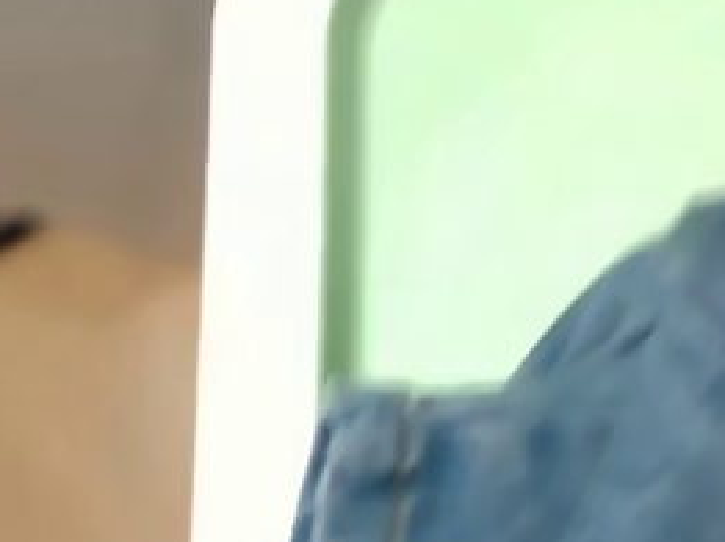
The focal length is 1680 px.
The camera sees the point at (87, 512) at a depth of 129.2 centimeters.
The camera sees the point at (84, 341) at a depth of 132.9 centimeters.
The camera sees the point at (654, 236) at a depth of 35.7 centimeters.
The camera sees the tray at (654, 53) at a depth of 39.3 centimeters.
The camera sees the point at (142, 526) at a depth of 126.7 centimeters.
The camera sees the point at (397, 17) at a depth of 42.8 centimeters.
